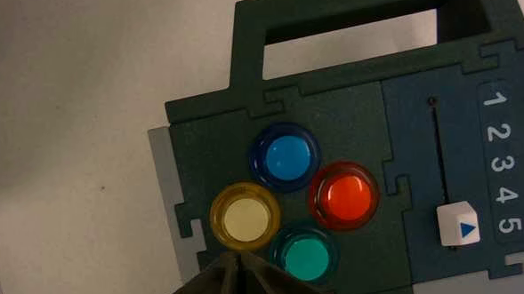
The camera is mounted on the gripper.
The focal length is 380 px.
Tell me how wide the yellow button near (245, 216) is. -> Probably around 3.3 centimetres.
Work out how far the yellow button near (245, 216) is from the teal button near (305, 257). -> Looks like 3.4 centimetres.
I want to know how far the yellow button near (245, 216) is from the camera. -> The yellow button near (245, 216) sits about 17.3 centimetres away.
